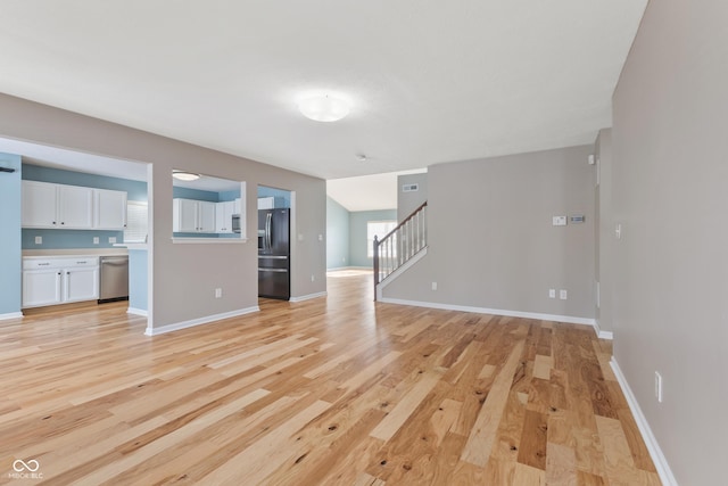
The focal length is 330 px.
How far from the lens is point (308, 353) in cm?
315

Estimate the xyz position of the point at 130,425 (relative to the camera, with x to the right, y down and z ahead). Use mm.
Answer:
(-1367, 1064, 1919)

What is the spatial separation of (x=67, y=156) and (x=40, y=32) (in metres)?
3.63

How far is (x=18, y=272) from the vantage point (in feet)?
15.4

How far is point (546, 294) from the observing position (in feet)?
14.9

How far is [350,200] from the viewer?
12.4 metres

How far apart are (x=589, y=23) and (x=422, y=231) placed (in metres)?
4.10

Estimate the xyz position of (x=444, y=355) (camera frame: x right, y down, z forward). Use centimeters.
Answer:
(76, 106, 310)

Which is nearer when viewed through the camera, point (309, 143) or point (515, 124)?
point (515, 124)

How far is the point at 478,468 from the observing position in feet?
5.08

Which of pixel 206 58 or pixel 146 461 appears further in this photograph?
pixel 206 58

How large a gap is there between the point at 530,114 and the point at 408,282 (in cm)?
320

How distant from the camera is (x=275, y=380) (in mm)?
2529

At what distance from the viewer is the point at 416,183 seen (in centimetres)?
722

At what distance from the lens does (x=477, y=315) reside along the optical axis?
15.6ft

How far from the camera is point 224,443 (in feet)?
5.72

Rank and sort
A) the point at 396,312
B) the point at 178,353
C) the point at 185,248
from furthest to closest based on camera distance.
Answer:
1. the point at 396,312
2. the point at 185,248
3. the point at 178,353

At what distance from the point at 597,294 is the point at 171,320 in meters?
5.15

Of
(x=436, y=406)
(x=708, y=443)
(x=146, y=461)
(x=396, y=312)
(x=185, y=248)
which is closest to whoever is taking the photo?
(x=708, y=443)

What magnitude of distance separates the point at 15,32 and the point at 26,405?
2347mm

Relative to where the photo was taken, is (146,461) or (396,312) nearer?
(146,461)

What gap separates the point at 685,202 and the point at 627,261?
1.12 m

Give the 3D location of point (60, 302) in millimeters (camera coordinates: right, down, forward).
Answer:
(-4814, 939, 5211)
